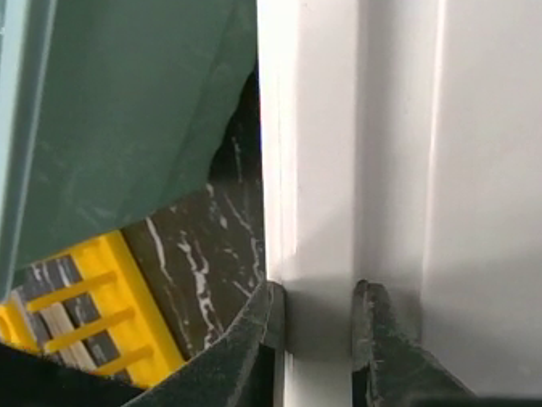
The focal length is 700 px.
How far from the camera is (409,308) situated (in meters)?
0.15

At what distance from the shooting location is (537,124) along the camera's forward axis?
0.13 m

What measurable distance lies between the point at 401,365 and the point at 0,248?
0.879ft

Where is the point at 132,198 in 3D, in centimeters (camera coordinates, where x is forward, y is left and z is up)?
(38.7, 7.2, 0.3)

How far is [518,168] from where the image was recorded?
13.3cm

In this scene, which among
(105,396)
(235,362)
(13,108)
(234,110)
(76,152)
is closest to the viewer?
(235,362)

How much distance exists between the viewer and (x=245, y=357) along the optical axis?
0.10 m

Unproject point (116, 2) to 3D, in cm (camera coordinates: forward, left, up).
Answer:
(26.1, 5.4, 7.2)

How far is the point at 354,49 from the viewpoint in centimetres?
13.3

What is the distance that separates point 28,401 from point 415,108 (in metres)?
0.15

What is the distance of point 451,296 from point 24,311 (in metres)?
0.46

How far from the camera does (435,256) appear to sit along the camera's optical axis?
143 mm

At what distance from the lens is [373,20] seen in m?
0.13

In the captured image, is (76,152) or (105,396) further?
(76,152)

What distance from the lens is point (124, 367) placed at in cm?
55.3

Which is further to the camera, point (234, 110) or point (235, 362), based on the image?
point (234, 110)

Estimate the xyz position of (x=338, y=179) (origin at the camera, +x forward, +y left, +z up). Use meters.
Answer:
(0.141, -0.014, 0.005)

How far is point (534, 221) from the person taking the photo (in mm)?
136

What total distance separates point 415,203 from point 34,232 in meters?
0.24

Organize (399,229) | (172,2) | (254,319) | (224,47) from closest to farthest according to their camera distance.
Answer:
(254,319) → (399,229) → (172,2) → (224,47)

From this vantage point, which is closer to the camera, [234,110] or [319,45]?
[319,45]

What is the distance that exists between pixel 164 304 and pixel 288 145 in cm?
41.7

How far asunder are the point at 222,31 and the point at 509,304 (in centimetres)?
22.0
